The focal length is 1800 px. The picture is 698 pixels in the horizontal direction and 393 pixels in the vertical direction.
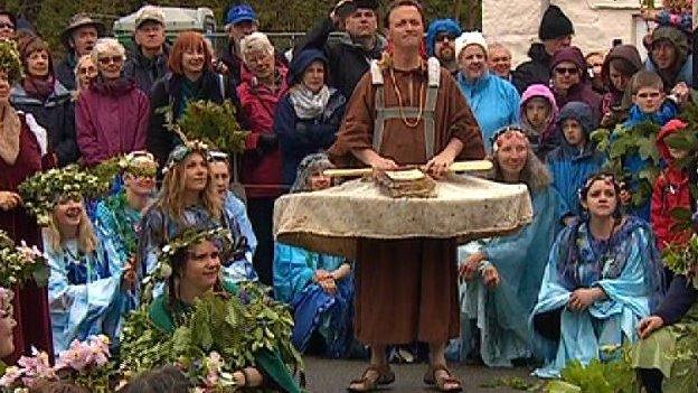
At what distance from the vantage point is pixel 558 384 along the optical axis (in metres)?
7.03

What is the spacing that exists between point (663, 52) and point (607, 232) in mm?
1459

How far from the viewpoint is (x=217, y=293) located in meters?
7.13

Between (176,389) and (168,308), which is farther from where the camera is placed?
(168,308)

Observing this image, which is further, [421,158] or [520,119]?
[520,119]

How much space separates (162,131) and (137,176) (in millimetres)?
1373

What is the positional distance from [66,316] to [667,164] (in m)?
3.21

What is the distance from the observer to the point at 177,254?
7273mm

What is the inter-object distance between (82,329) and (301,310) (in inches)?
56.4

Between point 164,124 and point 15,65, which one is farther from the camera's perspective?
point 164,124

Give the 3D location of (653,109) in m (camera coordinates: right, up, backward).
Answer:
(1.64, 0.47, -9.73)

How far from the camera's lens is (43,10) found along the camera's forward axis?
74.1 feet

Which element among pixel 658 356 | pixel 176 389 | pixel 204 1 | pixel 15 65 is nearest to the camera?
pixel 176 389

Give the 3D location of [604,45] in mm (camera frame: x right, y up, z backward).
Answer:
(1924, 1137, -13578)

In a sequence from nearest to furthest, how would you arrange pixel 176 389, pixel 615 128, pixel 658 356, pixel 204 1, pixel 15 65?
pixel 176 389, pixel 658 356, pixel 15 65, pixel 615 128, pixel 204 1

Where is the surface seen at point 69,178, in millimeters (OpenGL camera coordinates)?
(-1282, 82, -8289)

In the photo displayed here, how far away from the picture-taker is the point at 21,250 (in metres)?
7.39

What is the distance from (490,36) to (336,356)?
14.0 ft

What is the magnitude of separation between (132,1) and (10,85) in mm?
14457

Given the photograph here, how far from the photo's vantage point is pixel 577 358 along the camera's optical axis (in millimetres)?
9070

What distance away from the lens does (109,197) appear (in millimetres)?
9898

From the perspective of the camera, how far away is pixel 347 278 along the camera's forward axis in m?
10.2

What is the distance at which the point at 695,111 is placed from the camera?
638 cm
